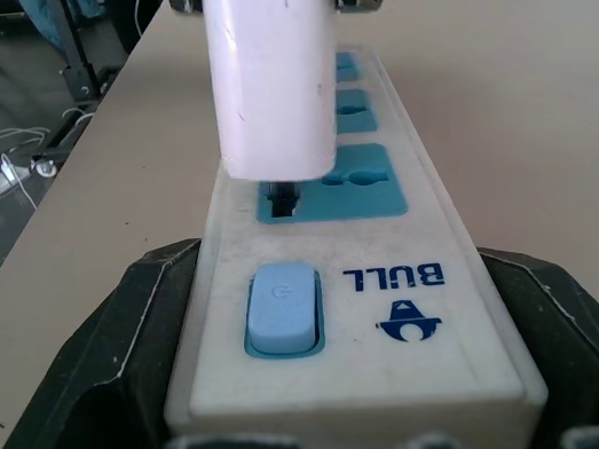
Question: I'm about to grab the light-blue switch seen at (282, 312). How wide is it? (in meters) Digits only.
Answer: 0.011

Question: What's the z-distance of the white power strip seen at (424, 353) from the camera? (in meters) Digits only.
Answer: 0.067

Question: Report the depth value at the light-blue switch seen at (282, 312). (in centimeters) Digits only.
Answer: 7.2

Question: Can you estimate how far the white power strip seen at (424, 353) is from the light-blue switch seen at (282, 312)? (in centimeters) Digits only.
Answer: 2.2

